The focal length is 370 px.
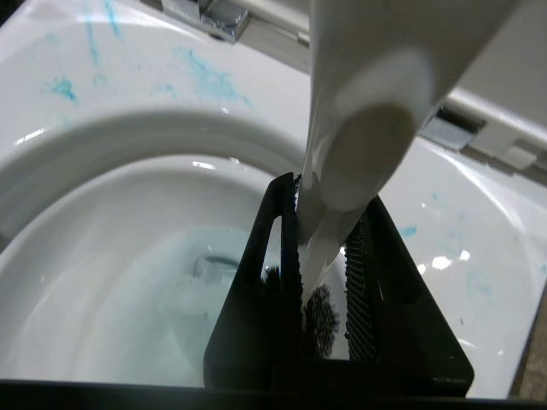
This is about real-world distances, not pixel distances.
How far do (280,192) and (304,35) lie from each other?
15.5cm

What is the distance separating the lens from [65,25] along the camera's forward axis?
25.6 centimetres

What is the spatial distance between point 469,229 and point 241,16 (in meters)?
0.202

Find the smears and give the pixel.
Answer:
(208,80)

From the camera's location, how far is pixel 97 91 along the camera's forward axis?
0.798ft

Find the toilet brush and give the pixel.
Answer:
(368, 114)

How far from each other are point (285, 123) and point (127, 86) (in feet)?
0.353

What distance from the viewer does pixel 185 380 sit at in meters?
0.348

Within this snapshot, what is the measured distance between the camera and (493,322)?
21.8cm

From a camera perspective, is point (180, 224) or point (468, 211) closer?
point (468, 211)

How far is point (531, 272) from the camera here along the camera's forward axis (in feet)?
0.746

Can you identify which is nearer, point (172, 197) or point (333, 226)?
point (333, 226)

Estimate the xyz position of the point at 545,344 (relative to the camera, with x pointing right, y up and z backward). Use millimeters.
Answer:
(443, -229, -579)

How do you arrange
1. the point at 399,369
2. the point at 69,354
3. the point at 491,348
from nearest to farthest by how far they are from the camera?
1. the point at 399,369
2. the point at 491,348
3. the point at 69,354

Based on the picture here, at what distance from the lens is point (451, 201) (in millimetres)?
238

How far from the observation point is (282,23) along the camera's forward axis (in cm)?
22.7

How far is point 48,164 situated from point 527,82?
11.56 inches

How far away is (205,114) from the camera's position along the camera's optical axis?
250mm

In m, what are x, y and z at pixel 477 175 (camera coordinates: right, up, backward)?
(0.138, 0.020, -0.243)
